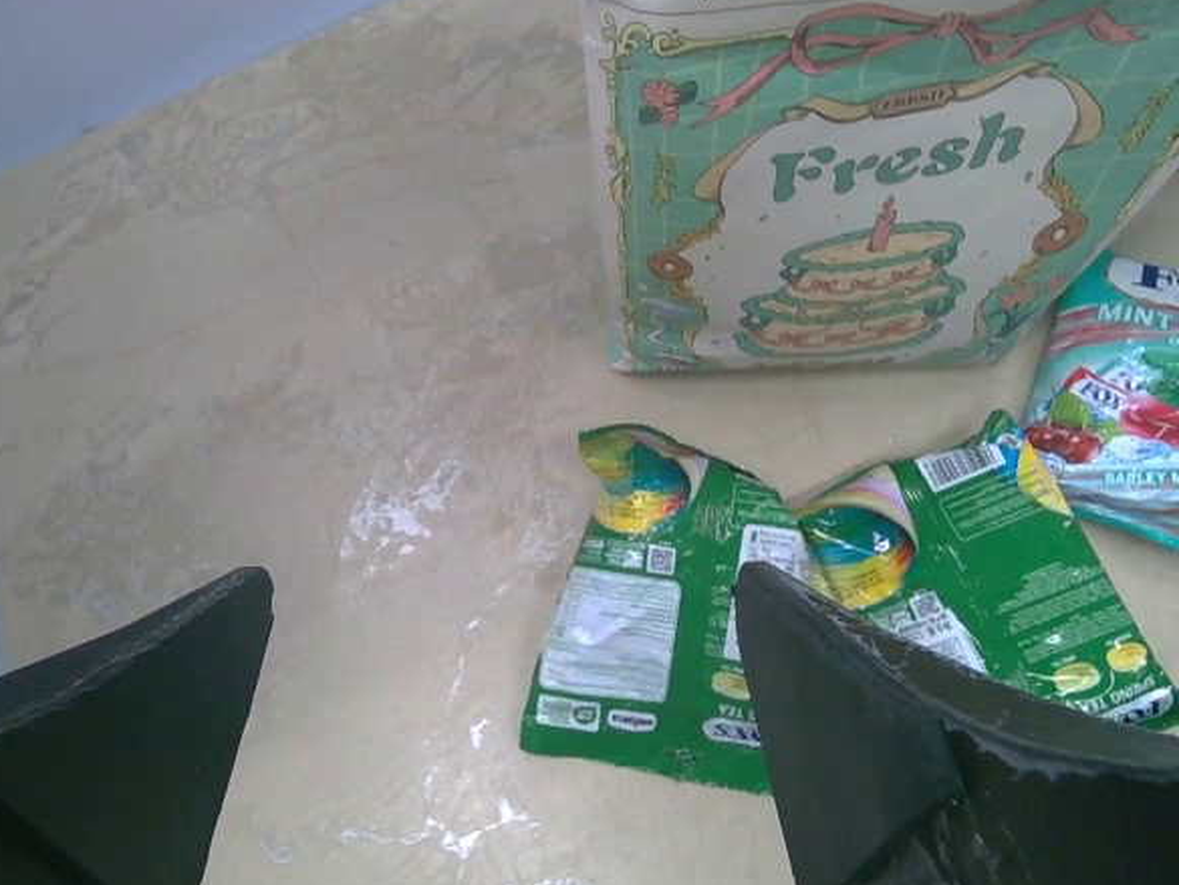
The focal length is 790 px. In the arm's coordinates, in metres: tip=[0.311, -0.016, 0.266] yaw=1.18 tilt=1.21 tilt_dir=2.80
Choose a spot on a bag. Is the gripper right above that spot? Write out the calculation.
Bag: pixel (863, 160)
Going straight down, the gripper lands at: (583, 686)
Error right in the image ~ 0.107 m
Error up in the image ~ 0.152 m
Image right, in the arm's axes = (cos(yaw), sin(yaw)) = (cos(1.18), sin(1.18)) = (0.381, 0.925)
Image up, in the arm's axes = (-sin(yaw), cos(yaw)) = (-0.925, 0.381)
Move = error right * image right + error up * image up = 0.107 * (0.381, 0.925) + 0.152 * (-0.925, 0.381) = (-0.100, 0.157) m
Goal = tip + move = (0.311, -0.016) + (-0.100, 0.157) = (0.211, 0.141) m
Distance to move = sqrt((-0.100)**2 + 0.157**2) = 0.186 m
Lined up (within 0.02 m)? 0.186 >= 0.02, so no
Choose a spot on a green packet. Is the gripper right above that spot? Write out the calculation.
Green packet: pixel (639, 686)
Going straight down, the gripper lands at: (583, 686)
Error right in the image ~ 0.025 m
Error up in the image ~ 0.000 m
Image right, in the arm's axes = (cos(yaw), sin(yaw)) = (cos(1.18), sin(1.18)) = (0.381, 0.925)
Image up, in the arm's axes = (-sin(yaw), cos(yaw)) = (-0.925, 0.381)
Move = error right * image right + error up * image up = 0.025 * (0.381, 0.925) + 0.000 * (-0.925, 0.381) = (0.010, 0.023) m
Goal = tip + move = (0.311, -0.016) + (0.010, 0.023) = (0.321, 0.007) m
Distance to move = sqrt(0.010**2 + 0.023**2) = 0.025 m
Lined up (within 0.02 m)? 0.025 >= 0.02, so no
